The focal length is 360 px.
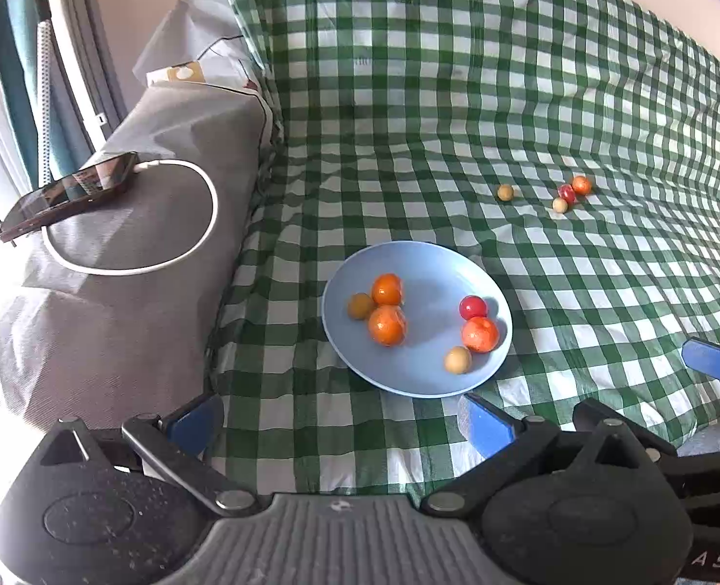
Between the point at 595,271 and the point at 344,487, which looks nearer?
the point at 344,487

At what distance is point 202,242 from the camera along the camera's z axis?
0.230 meters

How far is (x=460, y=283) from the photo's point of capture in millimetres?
391

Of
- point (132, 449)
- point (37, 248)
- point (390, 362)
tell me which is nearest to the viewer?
point (132, 449)

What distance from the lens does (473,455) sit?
0.276 metres

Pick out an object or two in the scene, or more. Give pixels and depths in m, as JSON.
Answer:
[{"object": "phone", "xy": [70, 193], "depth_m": 0.229}, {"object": "light blue plate", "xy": [430, 266], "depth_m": 0.402}, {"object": "grey padded armrest", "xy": [127, 257], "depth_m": 0.223}]

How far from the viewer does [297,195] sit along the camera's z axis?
0.491 meters

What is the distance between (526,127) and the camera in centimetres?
59.5

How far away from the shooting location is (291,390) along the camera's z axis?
303 millimetres

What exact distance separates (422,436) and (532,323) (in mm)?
182

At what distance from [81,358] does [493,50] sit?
728mm

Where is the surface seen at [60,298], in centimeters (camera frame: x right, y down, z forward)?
(-19.9, 0.1, 17.8)

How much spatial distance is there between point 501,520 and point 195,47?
0.742 m

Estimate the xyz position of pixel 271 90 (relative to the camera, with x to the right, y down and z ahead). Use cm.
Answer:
(-14.0, -33.2, 51.0)

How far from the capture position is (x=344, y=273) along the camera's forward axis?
375mm

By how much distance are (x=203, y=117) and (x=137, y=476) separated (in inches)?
16.05

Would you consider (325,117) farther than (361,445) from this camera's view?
Yes

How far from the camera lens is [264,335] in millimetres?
341
